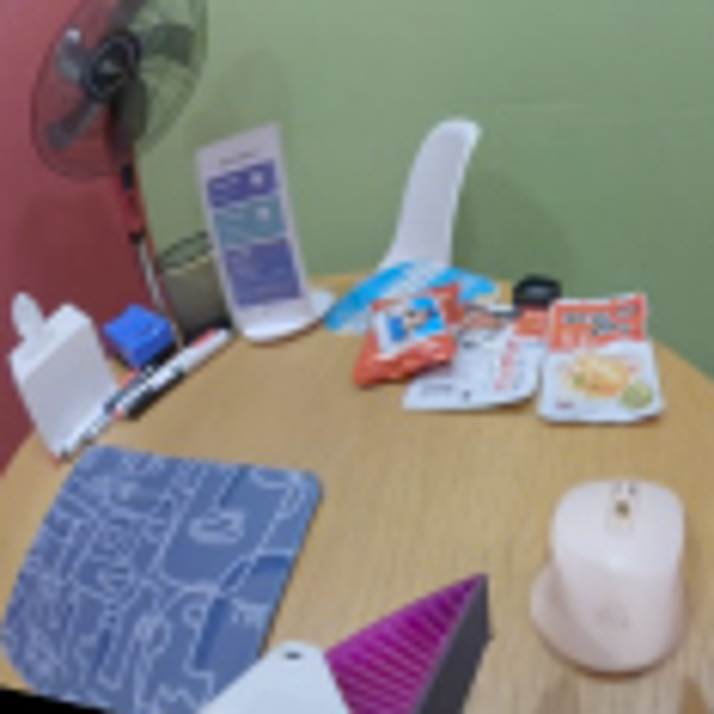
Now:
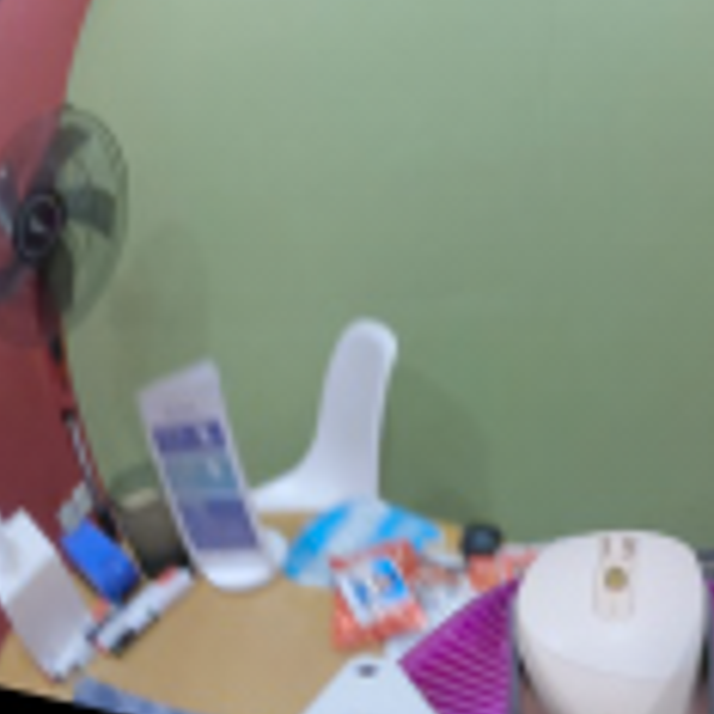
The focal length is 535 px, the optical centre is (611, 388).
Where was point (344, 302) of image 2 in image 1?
[431, 108]
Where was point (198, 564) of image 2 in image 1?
[238, 322]
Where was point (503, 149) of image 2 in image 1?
out of view
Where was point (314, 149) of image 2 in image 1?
out of view
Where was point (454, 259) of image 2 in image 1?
[548, 65]
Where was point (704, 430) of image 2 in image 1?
out of view
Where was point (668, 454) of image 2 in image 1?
out of view
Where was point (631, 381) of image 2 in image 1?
out of view
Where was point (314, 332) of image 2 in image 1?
[400, 138]
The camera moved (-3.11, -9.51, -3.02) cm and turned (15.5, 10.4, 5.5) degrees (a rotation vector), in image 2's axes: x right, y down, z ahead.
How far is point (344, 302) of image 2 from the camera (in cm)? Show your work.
Match in image 1: (431, 108)
Lens distortion: too large to triangulate
Estimated depth ≈ 107.6 cm
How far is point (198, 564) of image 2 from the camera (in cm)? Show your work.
Match in image 1: (238, 322)
Lens distortion: too large to triangulate
Estimated depth ≈ 39.1 cm
